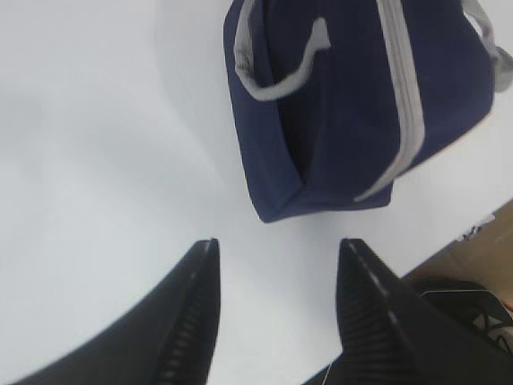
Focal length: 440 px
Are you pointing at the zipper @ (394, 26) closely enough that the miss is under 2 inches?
no
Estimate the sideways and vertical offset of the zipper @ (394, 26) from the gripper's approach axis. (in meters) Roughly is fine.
0.07 meters to the right, 0.05 meters up
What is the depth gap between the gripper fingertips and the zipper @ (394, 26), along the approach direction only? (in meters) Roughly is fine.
0.17 meters
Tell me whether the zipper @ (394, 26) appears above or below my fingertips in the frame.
above
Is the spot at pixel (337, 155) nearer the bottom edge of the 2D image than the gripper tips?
no
